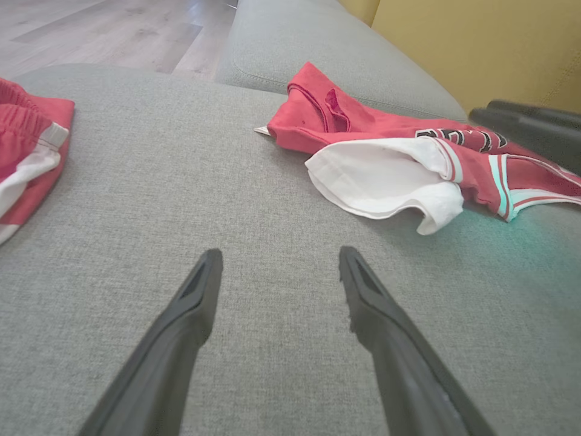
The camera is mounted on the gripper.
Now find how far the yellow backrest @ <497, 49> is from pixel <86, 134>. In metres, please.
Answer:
0.834 metres.
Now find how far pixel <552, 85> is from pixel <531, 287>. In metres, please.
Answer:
0.558 metres.
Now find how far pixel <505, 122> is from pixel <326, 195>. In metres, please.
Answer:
0.127 metres.
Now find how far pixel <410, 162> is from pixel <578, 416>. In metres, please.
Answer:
0.184 metres.
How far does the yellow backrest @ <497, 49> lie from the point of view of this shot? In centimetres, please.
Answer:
67.9 centimetres.
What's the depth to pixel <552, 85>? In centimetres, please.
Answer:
56.0 centimetres.
